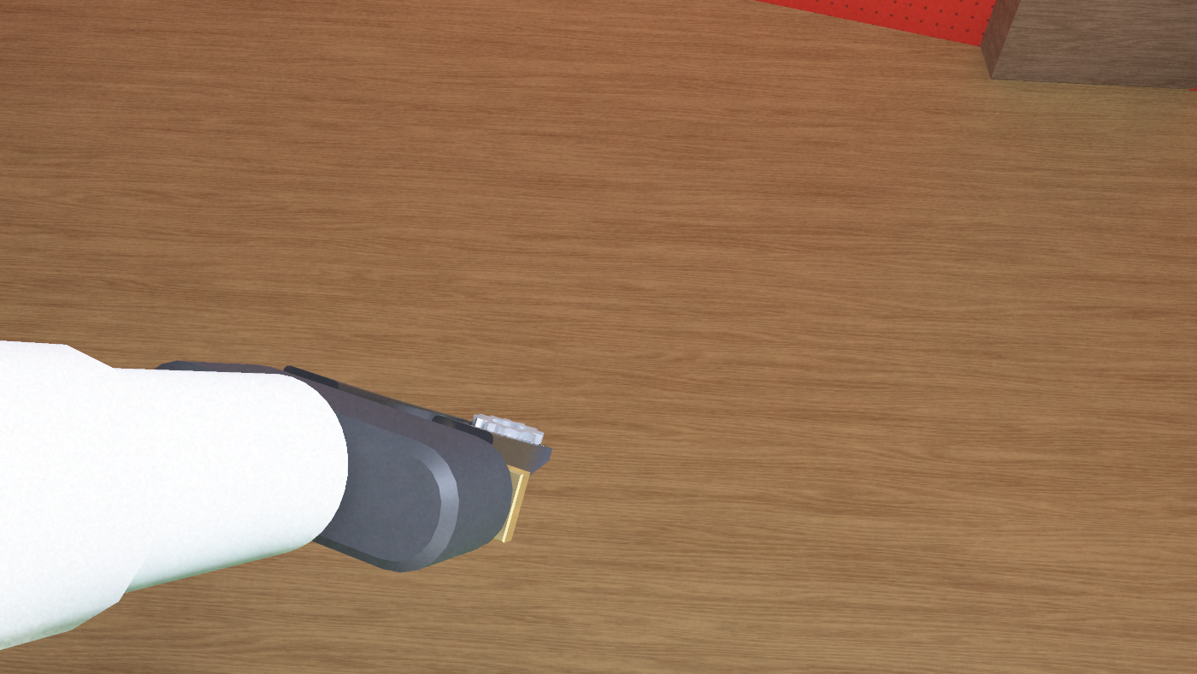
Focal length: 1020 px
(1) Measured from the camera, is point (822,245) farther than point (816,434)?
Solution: yes
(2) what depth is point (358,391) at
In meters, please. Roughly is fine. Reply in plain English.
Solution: It's roughly 0.3 meters from the lens.
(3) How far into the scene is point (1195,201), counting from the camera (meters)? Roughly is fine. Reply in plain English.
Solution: I'd estimate 1.9 meters.
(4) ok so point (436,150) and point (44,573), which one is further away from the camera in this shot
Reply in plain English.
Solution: Farther: point (436,150)
